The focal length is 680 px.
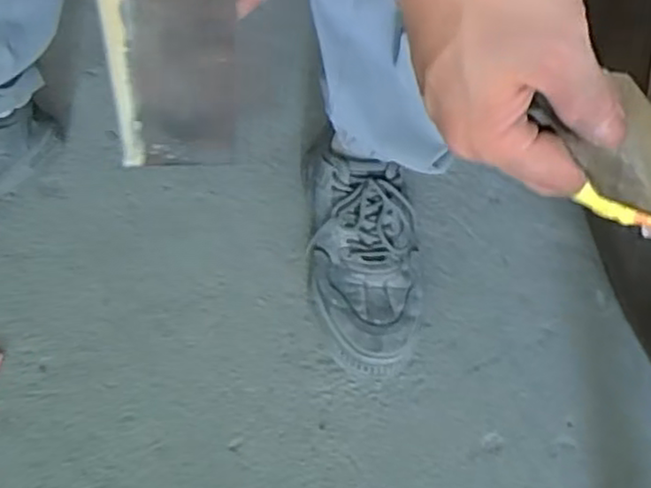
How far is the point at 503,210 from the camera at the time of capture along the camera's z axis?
0.758 metres

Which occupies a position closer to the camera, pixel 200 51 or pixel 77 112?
pixel 200 51

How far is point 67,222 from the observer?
669 millimetres

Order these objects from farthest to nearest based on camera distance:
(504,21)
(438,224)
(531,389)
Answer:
(438,224) > (531,389) > (504,21)

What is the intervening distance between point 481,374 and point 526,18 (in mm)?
457

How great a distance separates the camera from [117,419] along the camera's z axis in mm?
580

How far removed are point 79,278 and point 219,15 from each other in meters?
0.305

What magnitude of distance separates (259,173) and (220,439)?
11.59 inches

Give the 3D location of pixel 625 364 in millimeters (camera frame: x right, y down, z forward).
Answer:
(279, 111, 690)

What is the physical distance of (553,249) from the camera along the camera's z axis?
0.738 m

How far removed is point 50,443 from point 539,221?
527mm

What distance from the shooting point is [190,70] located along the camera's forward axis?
50.4 centimetres

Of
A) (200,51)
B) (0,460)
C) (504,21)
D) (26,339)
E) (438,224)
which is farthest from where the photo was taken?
(438,224)

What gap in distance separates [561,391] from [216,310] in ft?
1.060

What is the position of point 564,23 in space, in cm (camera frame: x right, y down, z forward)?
(8.7, -8.1, 25.6)

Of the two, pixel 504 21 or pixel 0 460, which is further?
pixel 0 460

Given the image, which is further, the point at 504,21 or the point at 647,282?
the point at 647,282

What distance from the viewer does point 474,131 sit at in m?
0.279

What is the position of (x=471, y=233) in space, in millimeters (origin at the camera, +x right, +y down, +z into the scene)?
(150, -12, 736)

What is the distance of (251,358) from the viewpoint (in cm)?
62.8

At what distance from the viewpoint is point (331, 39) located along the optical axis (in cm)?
53.2

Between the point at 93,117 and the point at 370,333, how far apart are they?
39.2 centimetres

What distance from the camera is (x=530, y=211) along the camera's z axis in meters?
0.762
